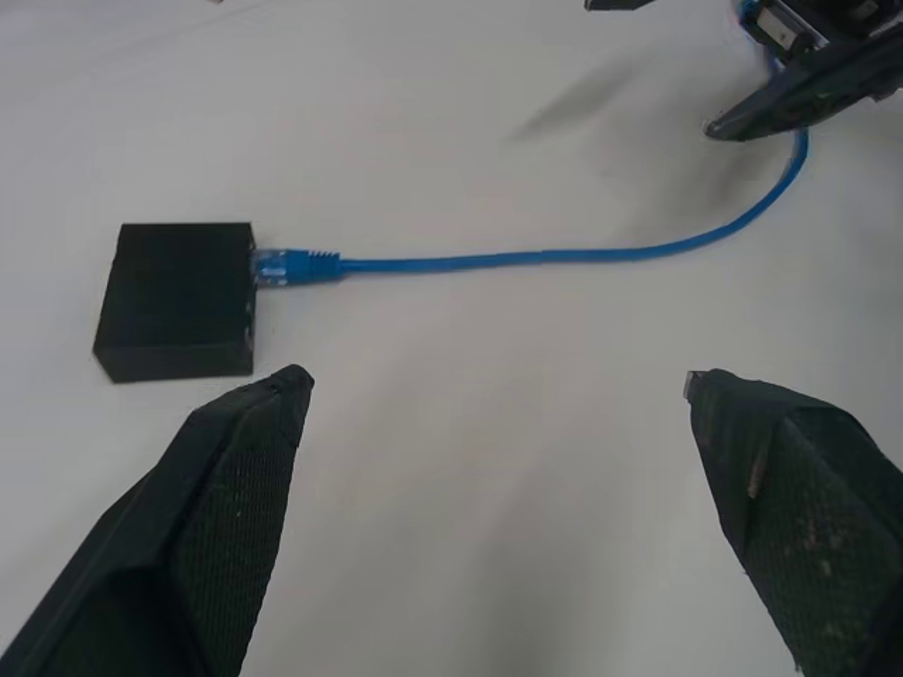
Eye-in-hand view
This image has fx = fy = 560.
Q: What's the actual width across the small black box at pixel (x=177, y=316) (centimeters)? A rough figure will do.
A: 5 centimeters.
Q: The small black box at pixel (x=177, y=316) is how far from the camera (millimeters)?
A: 173 millimeters.
